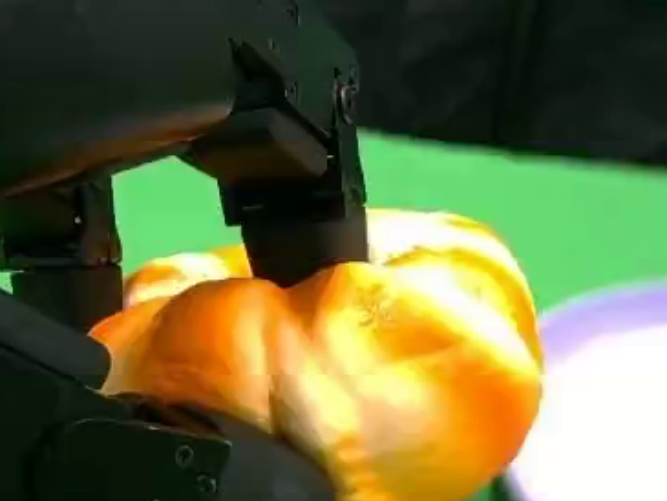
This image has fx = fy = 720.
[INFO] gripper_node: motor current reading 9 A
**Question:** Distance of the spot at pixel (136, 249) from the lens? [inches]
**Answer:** 14.4 inches

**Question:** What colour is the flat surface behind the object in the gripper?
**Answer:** Bright green

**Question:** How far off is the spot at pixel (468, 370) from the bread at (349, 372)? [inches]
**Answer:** 0.9 inches

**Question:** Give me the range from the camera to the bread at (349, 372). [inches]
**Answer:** 4.9 inches

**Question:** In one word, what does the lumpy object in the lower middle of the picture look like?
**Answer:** Bread

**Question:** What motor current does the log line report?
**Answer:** The log line reports a motor current of 9 A.

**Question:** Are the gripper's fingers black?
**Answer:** Yes, they are black.

